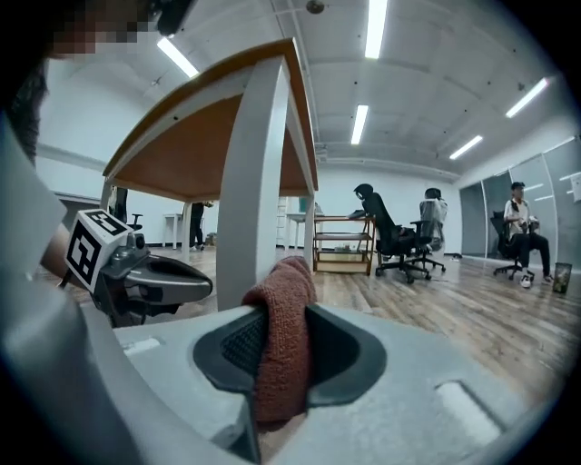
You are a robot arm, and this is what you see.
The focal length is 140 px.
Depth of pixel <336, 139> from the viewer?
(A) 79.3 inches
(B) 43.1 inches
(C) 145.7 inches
(C) 145.7 inches
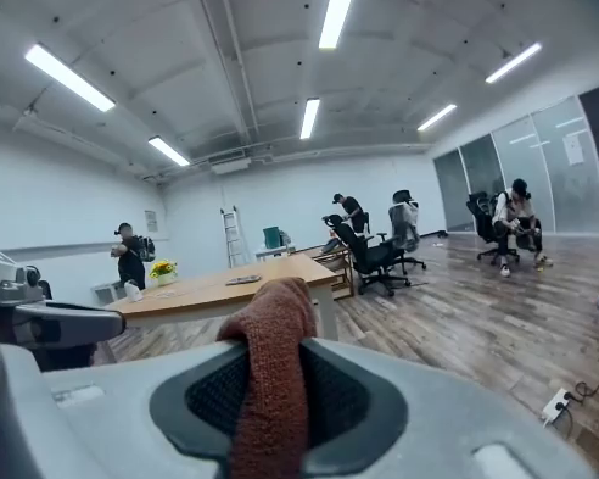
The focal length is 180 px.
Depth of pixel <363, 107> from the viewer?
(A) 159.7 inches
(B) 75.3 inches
(A) 159.7 inches
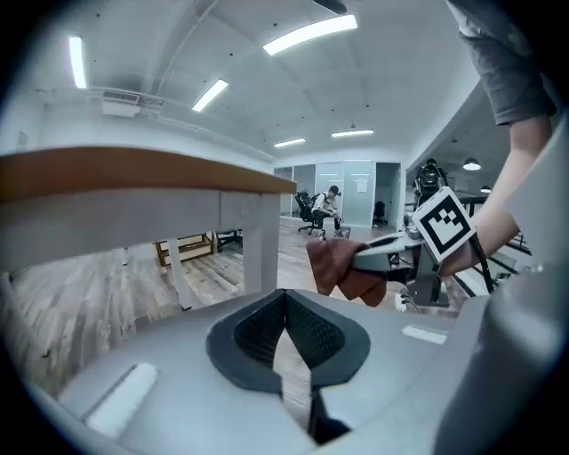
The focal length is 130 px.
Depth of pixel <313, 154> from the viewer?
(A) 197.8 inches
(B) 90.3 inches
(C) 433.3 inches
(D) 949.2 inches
(A) 197.8 inches
